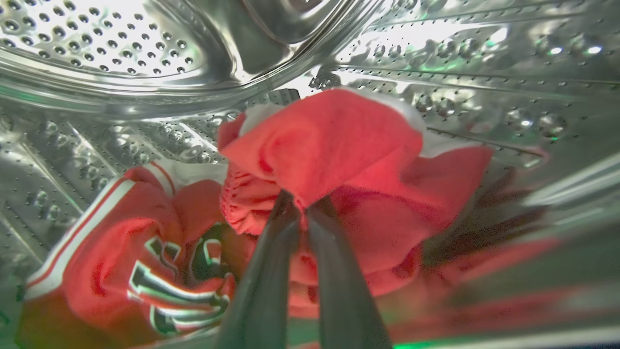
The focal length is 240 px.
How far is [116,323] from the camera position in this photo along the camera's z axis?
0.402ft

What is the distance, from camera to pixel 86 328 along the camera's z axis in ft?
0.386

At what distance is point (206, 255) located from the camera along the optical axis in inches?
5.73

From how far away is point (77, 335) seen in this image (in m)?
0.114

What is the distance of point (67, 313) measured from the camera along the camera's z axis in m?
0.120

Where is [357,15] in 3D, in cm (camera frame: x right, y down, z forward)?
(5.8, -18.0, 27.7)

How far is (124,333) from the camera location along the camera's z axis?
120mm

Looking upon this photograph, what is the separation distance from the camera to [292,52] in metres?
0.308

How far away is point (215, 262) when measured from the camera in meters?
0.145

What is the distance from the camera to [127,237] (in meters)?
0.130
